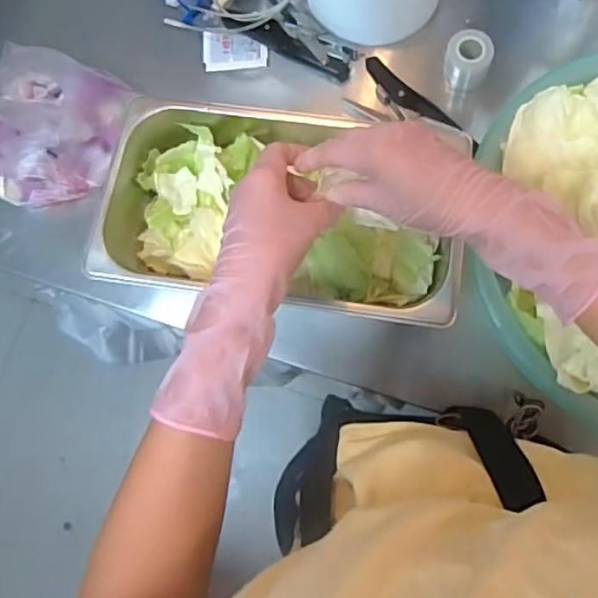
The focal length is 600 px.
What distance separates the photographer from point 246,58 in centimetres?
71.3

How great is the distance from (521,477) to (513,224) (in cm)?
17.4

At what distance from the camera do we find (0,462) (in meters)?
1.53

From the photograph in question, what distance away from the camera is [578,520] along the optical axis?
32.5 cm

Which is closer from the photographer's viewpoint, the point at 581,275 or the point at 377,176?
the point at 581,275

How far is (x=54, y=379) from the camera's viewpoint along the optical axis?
1.52 metres

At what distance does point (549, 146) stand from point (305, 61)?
1.006ft

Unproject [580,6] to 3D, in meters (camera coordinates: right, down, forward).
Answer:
(0.354, -0.365, 0.663)

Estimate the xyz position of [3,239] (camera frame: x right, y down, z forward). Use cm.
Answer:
(-68.3, -15.7, 150.3)

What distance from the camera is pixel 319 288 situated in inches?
23.14

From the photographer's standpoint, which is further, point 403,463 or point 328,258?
point 328,258

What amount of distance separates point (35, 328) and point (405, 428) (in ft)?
4.02

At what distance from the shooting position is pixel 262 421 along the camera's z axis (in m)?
1.43

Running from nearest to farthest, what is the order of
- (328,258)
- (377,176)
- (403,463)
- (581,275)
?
(581,275), (377,176), (403,463), (328,258)

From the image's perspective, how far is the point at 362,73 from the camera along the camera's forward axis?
2.196 ft

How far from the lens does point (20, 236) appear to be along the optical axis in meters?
1.49

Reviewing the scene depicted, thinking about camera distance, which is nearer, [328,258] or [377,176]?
[377,176]

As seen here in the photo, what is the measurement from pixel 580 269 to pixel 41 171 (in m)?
0.58

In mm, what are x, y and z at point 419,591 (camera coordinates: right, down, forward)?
(55, 124, 289)

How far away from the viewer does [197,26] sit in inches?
28.41

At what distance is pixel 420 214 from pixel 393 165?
37 millimetres

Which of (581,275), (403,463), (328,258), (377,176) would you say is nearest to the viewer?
(581,275)

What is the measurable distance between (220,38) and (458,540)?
0.62 meters
